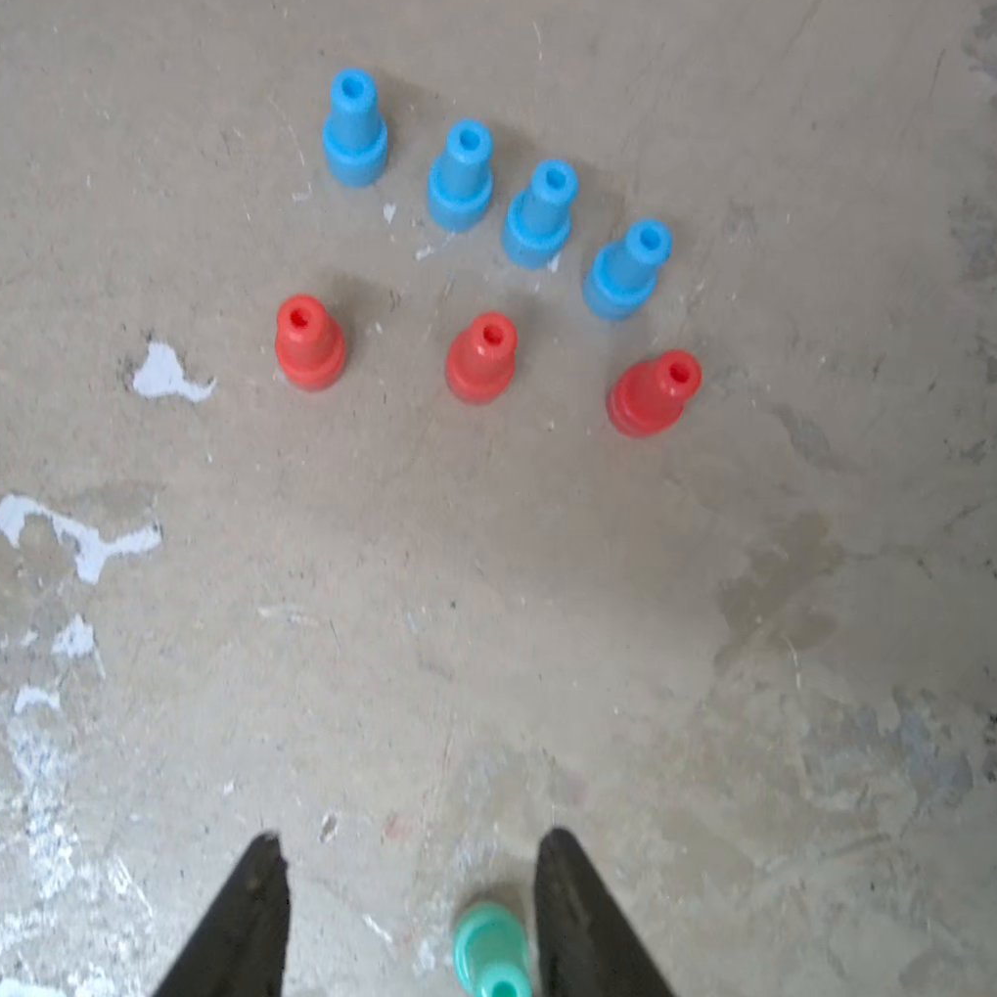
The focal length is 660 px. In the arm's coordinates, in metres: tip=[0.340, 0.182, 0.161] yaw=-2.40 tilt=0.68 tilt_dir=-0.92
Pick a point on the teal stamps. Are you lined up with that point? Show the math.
Teal stamps: at (492, 967)
Spot straight below the gripper: (379, 733)
Offset right in the image ≈ 0.034 m
Offset up in the image ≈ -0.059 m
Image right, in the arm's axes = (cos(yaw), sin(yaw)) = (cos(-2.40), sin(-2.40)) = (-0.737, -0.675)
Image up, in the arm's axes = (-sin(yaw), cos(yaw)) = (0.675, -0.737)
Move = offset right × image right + offset up × image up = 0.034 × (-0.737, -0.675) + (-0.059) × (0.675, -0.737) = (-0.065, 0.021) m
Goal = tip + move = (0.340, 0.182) + (-0.065, 0.021) = (0.275, 0.203) m
Distance to move = √((-0.065)² + 0.021²) = 0.068 m
Lined up (within 0.02 m)? 0.068 ≥ 0.02, so no
